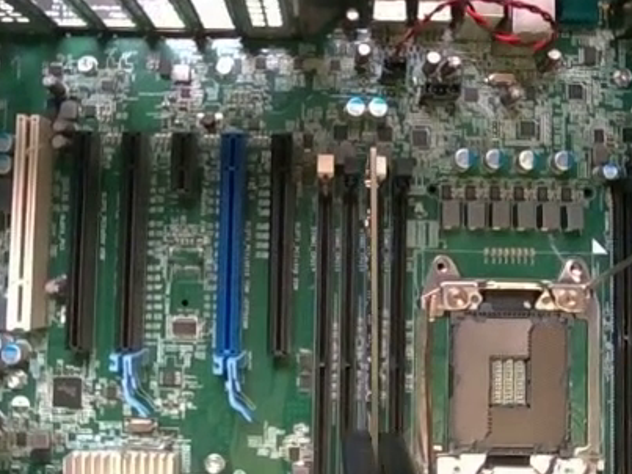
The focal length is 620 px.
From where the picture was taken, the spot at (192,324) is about 25.8 centimetres away.
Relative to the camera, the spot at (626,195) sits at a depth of 25.5 centimetres.
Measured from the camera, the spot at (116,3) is 23.4 centimetres away.
